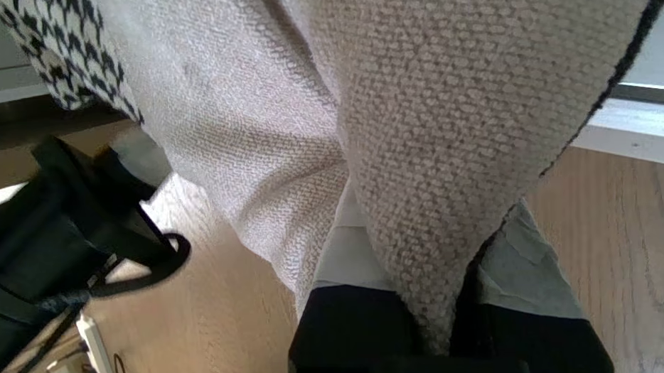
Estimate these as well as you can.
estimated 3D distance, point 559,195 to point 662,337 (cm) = 12
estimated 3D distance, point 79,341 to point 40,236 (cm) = 138
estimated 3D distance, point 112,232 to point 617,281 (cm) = 33
